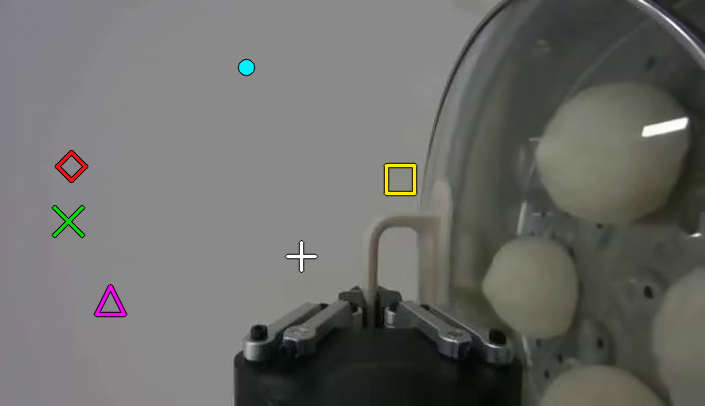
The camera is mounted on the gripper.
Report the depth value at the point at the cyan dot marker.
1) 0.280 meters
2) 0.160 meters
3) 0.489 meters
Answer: 3
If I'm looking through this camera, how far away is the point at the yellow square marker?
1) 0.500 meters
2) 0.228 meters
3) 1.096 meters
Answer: 1
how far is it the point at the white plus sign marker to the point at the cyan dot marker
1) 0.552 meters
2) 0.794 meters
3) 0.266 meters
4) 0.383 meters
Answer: 3
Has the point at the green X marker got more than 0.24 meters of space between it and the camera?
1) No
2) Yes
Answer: 2
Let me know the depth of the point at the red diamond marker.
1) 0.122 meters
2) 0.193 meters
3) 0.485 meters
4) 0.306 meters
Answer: 3
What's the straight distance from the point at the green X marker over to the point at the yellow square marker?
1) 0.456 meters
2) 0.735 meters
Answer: 1
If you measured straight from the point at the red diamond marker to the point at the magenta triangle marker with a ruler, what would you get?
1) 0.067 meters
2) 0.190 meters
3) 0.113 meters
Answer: 2
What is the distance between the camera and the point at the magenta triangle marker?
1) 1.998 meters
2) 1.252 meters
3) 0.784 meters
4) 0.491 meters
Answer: 4
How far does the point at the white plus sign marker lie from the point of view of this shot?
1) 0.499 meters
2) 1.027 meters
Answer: 1
